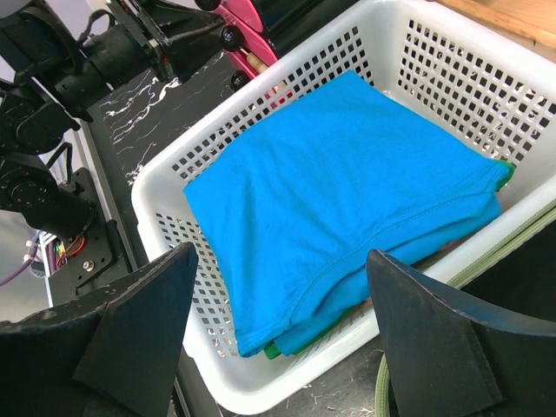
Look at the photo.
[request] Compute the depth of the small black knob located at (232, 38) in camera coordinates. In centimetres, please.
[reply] Around 40.8 centimetres.
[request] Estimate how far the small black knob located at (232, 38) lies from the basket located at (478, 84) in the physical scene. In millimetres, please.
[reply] Close to 275 millimetres.
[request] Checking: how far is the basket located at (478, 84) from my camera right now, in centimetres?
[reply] It's roughly 30.4 centimetres from the lens.
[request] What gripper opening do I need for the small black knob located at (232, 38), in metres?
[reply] roughly 0.027 metres
